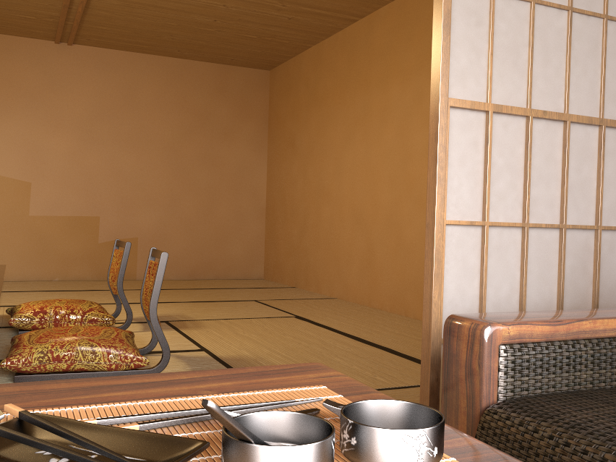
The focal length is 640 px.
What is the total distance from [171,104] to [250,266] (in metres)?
2.07

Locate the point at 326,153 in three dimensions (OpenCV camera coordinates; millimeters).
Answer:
(179, -751, 6225)

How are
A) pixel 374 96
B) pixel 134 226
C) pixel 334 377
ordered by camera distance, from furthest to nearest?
pixel 134 226, pixel 374 96, pixel 334 377

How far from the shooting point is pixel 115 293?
13.7ft

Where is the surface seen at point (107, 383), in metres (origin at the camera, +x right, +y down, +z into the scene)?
(-0.23, 0.17, 0.73)

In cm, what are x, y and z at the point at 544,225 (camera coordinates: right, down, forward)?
(63, -1, 171)

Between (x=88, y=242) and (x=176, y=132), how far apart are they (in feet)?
5.08

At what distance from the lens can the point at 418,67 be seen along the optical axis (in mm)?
4828

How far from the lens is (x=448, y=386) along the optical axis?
1191 mm

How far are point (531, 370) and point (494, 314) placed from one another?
13cm

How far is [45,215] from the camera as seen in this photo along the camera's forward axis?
21.9 feet

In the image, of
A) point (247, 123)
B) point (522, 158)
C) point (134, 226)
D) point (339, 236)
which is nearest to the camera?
point (522, 158)

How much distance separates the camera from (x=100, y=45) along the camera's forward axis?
680cm

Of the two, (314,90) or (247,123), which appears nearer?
(314,90)

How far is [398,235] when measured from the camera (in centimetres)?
503

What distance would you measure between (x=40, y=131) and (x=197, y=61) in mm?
1887

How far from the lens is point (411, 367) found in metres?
3.13

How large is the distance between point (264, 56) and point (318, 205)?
1872mm

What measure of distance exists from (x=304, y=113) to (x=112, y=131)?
2.09 metres

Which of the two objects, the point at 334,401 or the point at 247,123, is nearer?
the point at 334,401

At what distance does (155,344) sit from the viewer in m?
3.23

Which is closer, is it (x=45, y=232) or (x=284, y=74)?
(x=45, y=232)

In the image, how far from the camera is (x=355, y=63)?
5732 mm
